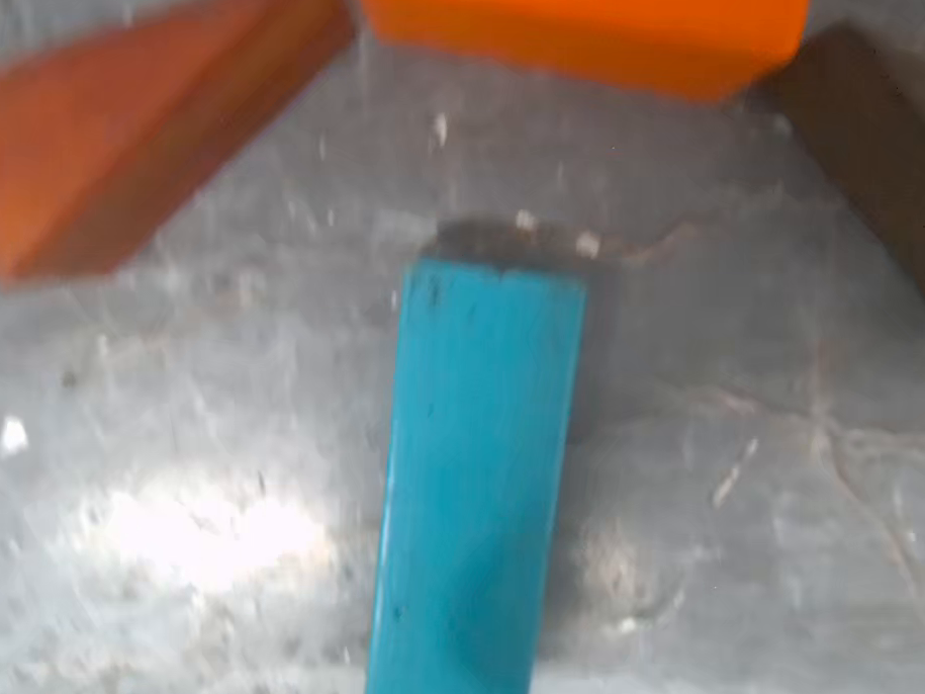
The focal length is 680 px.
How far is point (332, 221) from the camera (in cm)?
11.9
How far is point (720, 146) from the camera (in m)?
0.12
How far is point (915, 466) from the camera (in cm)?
13.1
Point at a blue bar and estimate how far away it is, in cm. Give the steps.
Location: (487, 334)
Edge pixels: (383, 523), (549, 543)
Apparent size = √((549 − 383)² + (543 − 523)²) = 167 px
Real size ≈ 2.8 cm
Distance from the camera = focal length × real size / apparent size = 680 × 2.8 / 167 = 11.4 cm
